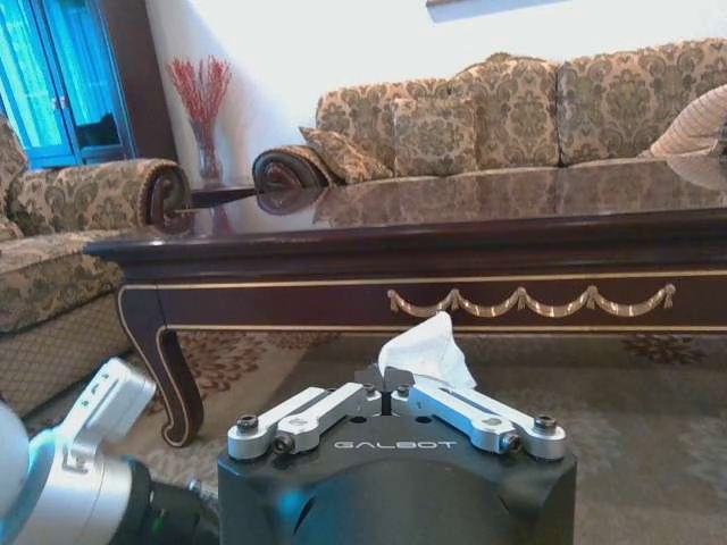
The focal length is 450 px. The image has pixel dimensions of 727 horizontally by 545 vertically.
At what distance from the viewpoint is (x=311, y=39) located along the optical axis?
267.7 centimetres

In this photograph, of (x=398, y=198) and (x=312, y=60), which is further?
(x=312, y=60)

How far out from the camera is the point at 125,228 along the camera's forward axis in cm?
155.9

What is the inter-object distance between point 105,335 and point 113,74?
6.394ft

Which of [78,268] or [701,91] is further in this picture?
[701,91]

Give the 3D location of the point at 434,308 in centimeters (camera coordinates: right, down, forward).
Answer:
(13.6, 5.8, 78.9)

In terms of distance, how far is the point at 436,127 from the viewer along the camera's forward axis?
7.266ft

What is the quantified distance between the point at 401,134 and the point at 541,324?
1721mm

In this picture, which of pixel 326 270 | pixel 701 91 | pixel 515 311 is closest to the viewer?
pixel 515 311

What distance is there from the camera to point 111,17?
259.0cm

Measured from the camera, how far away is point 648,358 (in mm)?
1219

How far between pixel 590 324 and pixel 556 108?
1.856 metres

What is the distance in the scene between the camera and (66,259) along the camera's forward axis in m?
1.244

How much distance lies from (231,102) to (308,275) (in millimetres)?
2484

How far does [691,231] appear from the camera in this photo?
0.639m

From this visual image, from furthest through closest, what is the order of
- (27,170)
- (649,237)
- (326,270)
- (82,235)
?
(27,170) > (82,235) > (326,270) > (649,237)

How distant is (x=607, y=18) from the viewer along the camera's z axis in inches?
90.29

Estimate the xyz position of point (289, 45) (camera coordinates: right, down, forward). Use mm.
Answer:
(-421, -1412, 2720)

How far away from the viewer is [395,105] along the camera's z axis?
7.553ft

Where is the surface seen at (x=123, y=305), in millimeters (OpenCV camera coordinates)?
(-505, 66, 954)

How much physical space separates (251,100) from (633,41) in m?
2.202

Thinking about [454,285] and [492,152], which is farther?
[492,152]

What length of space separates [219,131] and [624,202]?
109.23 inches
